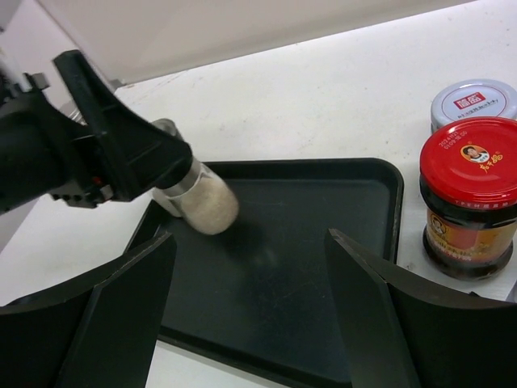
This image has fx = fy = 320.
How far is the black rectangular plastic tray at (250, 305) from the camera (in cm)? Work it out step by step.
Real size ≈ 23.7 cm
Edges: (224, 362), (294, 161)
Size in pixels = √((294 - 224)² + (362 - 161)²) = 213 px
Distance = focal length × real size / size in pixels = 320 × 23.7 / 213 = 35.6 cm
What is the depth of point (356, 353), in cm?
10.3
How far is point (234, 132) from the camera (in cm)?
51.8
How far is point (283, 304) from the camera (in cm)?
32.5
